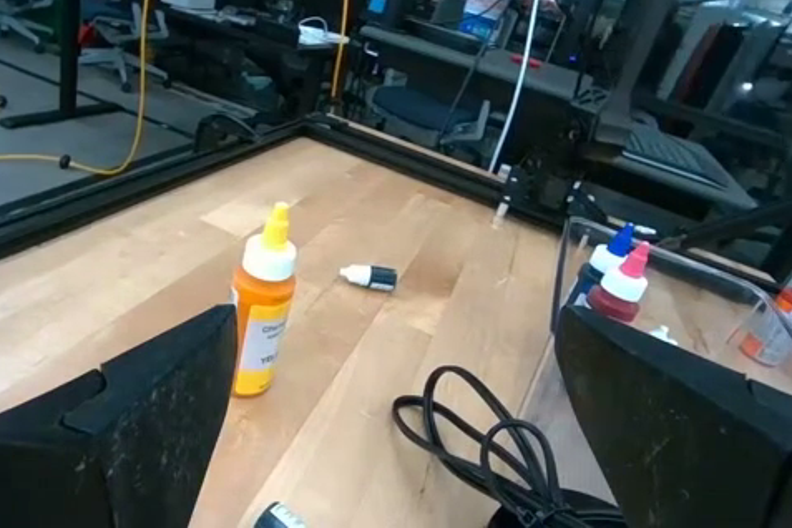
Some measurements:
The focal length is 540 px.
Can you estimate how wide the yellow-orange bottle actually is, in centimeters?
3.0

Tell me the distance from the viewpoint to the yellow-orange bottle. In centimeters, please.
29.2

